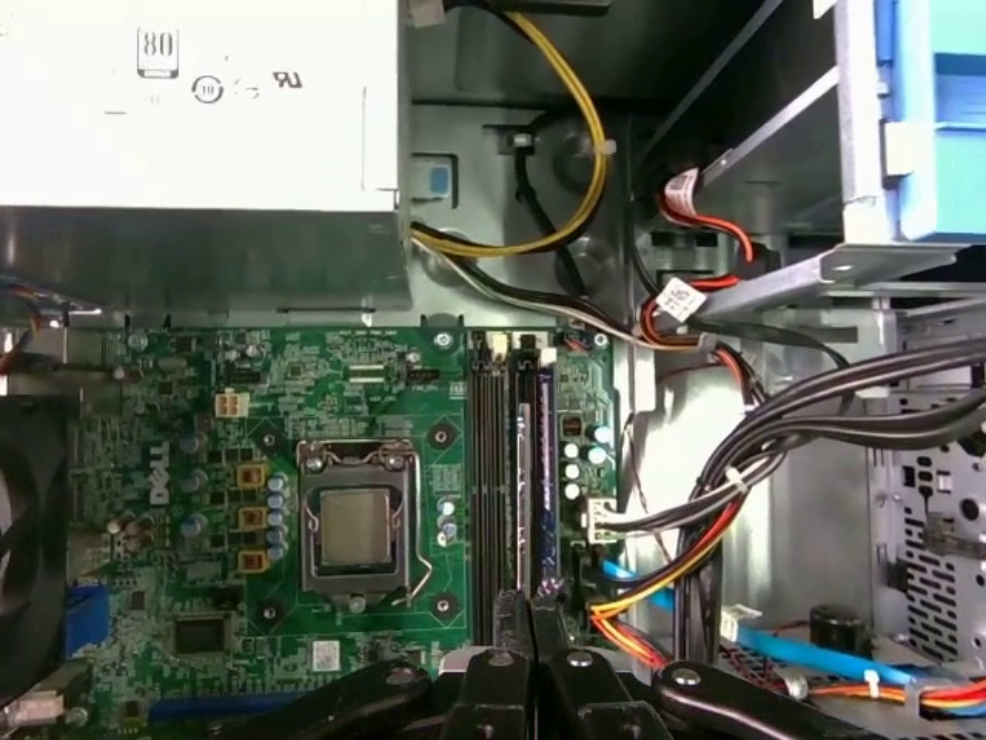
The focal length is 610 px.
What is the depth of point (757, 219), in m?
0.275
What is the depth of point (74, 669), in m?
0.248
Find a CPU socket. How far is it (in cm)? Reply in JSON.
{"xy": [358, 492], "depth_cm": 26.6}
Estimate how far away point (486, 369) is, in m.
0.274
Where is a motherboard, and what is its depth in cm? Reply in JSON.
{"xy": [310, 504], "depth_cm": 26.3}
